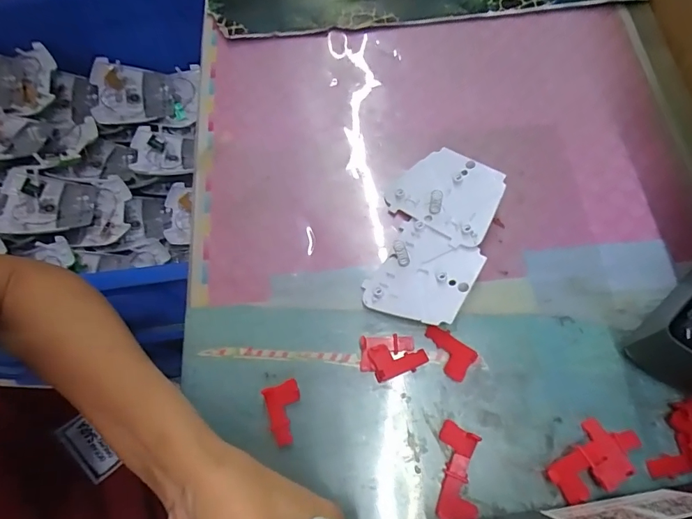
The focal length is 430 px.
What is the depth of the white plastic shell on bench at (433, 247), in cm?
31.8
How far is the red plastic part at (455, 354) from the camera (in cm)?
29.5
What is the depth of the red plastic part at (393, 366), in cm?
29.2
